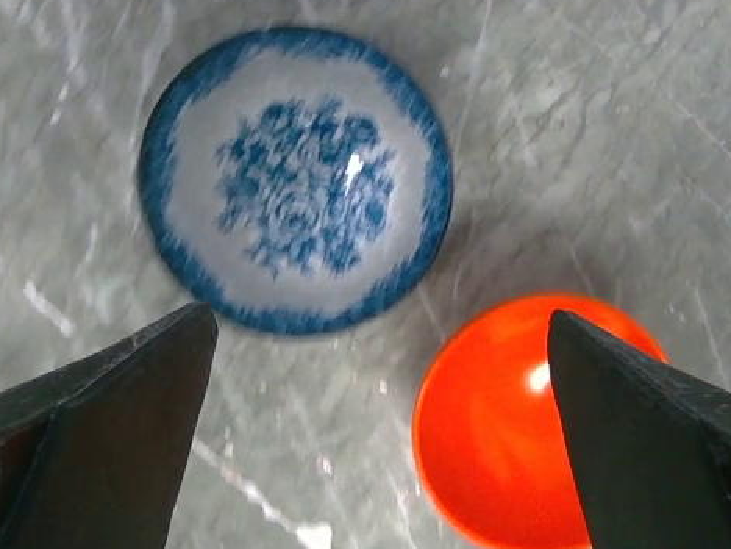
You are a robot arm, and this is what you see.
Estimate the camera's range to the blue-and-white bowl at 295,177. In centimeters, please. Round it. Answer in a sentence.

The distance from the camera to the blue-and-white bowl at 295,177 is 28 cm.

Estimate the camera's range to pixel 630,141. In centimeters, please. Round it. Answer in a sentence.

The distance from the camera to pixel 630,141 is 29 cm.

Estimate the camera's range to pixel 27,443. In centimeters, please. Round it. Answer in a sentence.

The distance from the camera to pixel 27,443 is 7 cm.

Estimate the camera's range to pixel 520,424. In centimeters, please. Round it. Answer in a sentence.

The distance from the camera to pixel 520,424 is 29 cm.

